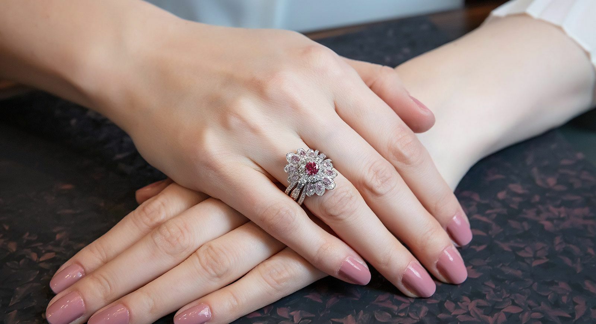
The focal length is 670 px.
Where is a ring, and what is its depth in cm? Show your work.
Location: (308, 174)
Edges: (285, 189), (330, 159)
Apparent span = √((330 - 285)² + (189 - 159)²) = 54 px
Physical span ≈ 2.1 cm
Depth = focal length × physical span / apparent span = 670 × 2.1 / 54 = 26.1 cm
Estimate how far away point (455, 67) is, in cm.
34.1
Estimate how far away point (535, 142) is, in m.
0.353
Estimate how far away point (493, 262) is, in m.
0.286
